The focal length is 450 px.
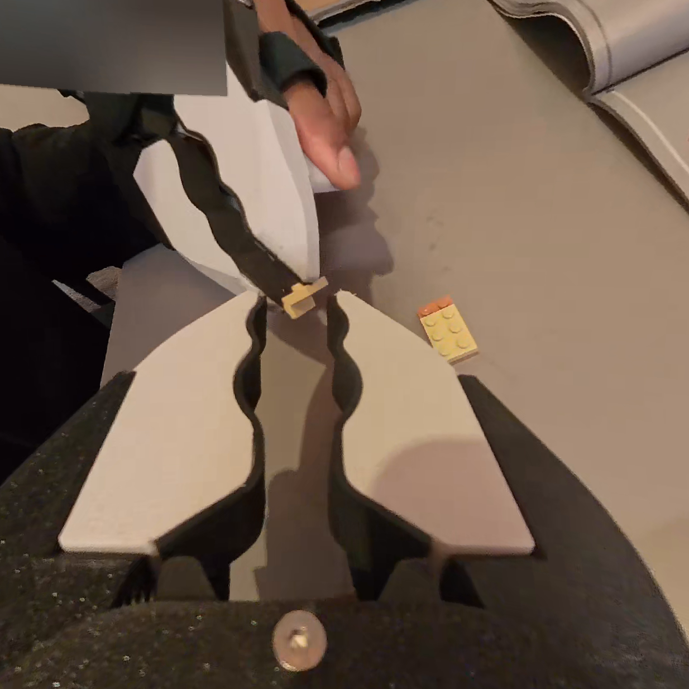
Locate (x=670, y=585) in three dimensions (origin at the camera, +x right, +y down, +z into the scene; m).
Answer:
(0.091, 0.068, 0.141)

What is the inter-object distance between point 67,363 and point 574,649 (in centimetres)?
29.6

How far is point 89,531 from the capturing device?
61 mm

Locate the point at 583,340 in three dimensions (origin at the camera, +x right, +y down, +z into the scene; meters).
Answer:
(0.089, -0.002, 0.181)

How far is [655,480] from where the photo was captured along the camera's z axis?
15.4 centimetres

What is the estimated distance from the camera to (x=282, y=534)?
0.623 feet

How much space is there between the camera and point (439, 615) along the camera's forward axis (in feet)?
0.179

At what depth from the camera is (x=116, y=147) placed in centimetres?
18.0

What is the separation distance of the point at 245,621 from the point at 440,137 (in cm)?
26.7

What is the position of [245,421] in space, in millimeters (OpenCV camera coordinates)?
(-19, 14, 82)

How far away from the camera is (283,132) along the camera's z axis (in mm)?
135

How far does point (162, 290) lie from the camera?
11.83 inches

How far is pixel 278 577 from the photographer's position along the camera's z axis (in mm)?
182

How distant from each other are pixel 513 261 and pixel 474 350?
4.8 cm

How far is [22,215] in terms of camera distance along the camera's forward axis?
313 millimetres

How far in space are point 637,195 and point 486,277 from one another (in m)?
0.067
